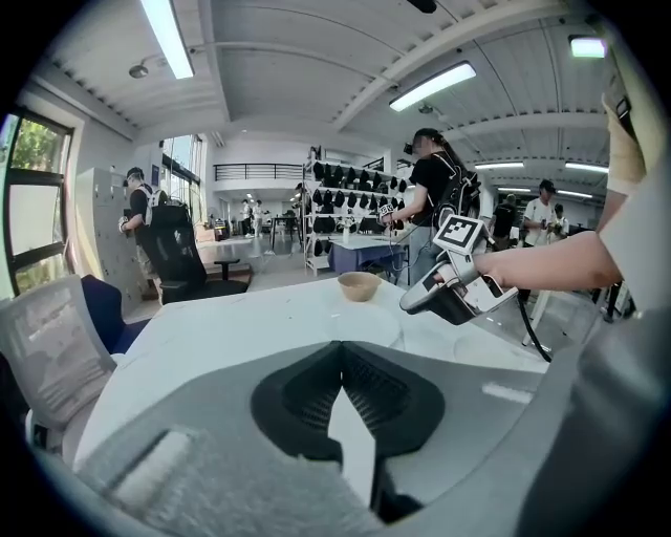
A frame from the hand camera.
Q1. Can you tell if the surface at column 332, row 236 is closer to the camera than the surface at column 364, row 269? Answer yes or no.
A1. no

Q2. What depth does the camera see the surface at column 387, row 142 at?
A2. Somewhere near 10.2 feet.

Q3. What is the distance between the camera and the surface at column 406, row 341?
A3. 0.8 feet or so.

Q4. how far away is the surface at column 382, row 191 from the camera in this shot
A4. 9.6 feet, roughly.

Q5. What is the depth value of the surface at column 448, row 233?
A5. Looks like 0.8 feet.

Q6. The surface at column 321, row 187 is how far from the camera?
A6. 7.6 feet, roughly.

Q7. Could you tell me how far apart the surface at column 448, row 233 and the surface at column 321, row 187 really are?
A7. Approximately 7.9 feet.

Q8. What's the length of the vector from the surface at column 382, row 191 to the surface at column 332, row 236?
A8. They're about 4.8 feet apart.

